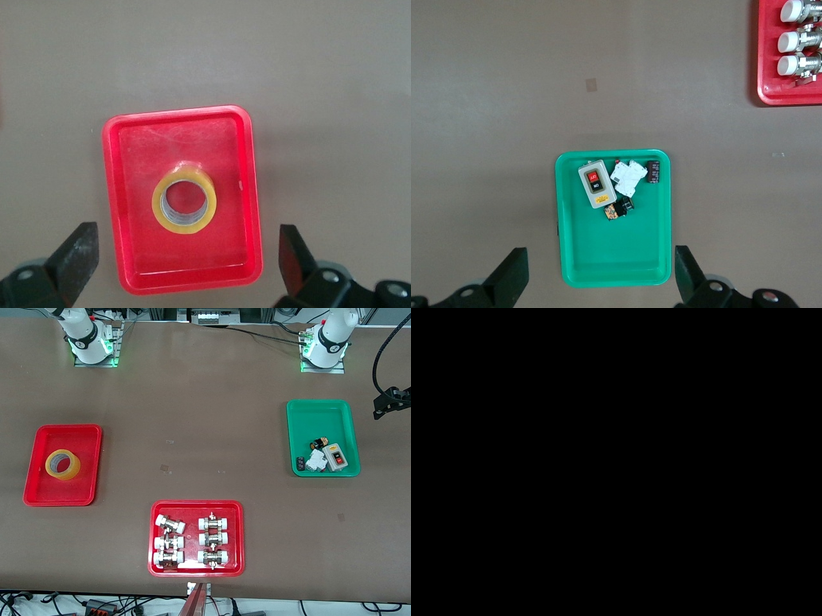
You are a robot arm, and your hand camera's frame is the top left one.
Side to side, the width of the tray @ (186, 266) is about 266 millimetres.
